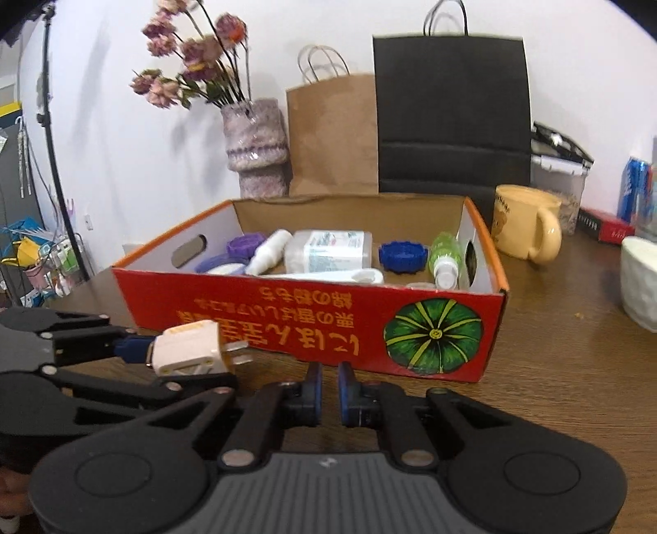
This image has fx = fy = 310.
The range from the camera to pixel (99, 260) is 52 inches.
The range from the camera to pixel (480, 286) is 8 inches.
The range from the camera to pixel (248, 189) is 24 inches.
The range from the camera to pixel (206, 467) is 2 inches.
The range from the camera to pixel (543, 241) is 11 inches.
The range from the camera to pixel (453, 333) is 6 inches.
